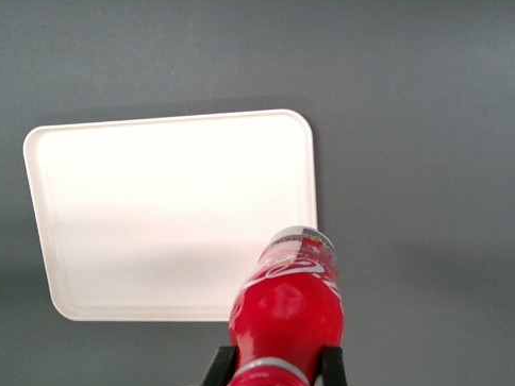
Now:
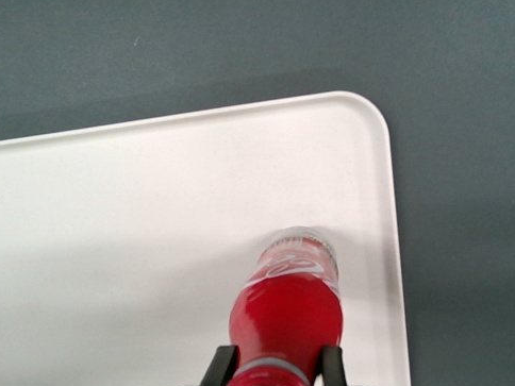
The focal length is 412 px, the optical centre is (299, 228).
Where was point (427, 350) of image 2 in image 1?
hidden
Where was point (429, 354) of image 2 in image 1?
hidden
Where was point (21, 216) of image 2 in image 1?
[96, 168]
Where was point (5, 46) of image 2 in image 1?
[99, 68]
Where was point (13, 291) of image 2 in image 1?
[86, 214]
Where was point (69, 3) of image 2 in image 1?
[137, 46]
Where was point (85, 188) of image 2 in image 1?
[135, 154]
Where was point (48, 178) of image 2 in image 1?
[114, 146]
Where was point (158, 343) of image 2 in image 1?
[169, 254]
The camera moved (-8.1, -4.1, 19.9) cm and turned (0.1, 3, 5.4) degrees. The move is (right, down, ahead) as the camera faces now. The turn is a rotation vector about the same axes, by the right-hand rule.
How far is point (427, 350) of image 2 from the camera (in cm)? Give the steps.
Match in image 1: hidden, so can't triangulate
Depth ≈ 33.0 cm
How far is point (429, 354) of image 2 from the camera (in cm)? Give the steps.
Match in image 1: hidden, so can't triangulate
Depth ≈ 33.1 cm
